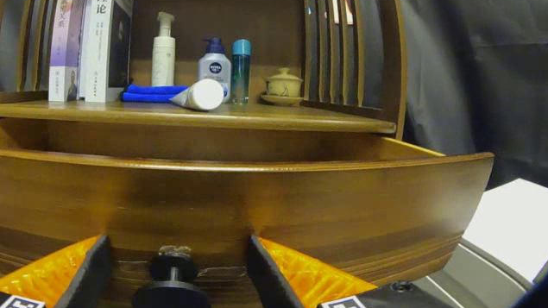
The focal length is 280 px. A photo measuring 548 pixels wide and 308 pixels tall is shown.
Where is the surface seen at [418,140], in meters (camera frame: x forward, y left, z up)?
(1.019, -0.584, 0.045)

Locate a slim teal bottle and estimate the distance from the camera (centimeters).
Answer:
(241,70), 51.5 centimeters

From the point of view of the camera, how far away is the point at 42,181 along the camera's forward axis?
0.108 metres

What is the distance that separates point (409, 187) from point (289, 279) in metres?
0.115

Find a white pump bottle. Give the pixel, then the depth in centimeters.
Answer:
(163, 49), 45.4 centimeters

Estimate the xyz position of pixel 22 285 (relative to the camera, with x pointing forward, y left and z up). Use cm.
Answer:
(6.4, 8.7, -6.3)

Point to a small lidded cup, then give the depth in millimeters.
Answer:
(283, 85), 534 millimeters

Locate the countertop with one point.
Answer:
(318, 116)

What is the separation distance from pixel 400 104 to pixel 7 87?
3.138 ft

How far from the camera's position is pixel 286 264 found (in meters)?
0.123

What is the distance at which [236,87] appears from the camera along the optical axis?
524 mm

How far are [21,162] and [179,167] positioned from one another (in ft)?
0.281

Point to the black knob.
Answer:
(171, 299)

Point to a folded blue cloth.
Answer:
[152,91]

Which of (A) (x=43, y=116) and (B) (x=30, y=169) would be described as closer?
(B) (x=30, y=169)

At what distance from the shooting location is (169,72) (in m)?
0.471

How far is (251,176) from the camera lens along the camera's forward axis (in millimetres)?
139

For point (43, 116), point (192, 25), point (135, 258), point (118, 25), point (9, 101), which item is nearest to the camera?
point (135, 258)

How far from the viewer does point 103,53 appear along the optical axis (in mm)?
339

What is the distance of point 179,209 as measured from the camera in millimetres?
133

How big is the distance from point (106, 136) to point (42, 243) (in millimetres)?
264

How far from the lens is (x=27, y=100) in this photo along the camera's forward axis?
298 mm

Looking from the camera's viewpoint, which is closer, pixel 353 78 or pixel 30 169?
pixel 30 169
